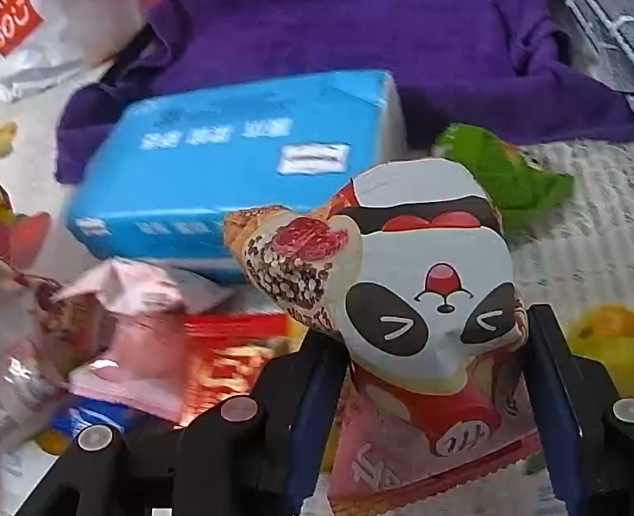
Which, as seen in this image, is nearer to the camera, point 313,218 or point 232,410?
point 232,410

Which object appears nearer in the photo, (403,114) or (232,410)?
(232,410)

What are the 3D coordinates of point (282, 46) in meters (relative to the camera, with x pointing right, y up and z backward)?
(-0.032, 0.163, -0.363)

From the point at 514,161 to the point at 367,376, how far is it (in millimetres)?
121

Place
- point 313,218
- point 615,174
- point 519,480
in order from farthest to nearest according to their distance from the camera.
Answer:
point 615,174, point 519,480, point 313,218

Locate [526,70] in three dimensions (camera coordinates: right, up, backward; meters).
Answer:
(0.116, 0.106, -0.245)

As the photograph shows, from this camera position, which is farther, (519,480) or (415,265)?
(519,480)

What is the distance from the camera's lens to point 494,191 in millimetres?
178

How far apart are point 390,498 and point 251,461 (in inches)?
2.21

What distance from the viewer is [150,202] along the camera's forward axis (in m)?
0.205

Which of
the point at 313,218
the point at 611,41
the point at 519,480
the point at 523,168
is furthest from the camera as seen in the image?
the point at 611,41

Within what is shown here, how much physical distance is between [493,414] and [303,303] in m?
0.048

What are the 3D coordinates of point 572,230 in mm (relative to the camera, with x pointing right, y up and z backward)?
(114, 11, -200)

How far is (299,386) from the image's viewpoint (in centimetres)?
9.2

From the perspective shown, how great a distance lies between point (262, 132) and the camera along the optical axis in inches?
8.03

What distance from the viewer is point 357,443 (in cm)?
11.4

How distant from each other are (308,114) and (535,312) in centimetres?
13.5

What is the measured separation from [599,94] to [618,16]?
0.166 feet

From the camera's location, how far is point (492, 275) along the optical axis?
0.298 feet

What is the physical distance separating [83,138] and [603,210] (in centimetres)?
31.8

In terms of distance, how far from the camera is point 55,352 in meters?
0.191

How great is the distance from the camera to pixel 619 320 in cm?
17.0

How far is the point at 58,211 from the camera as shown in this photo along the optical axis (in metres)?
0.326
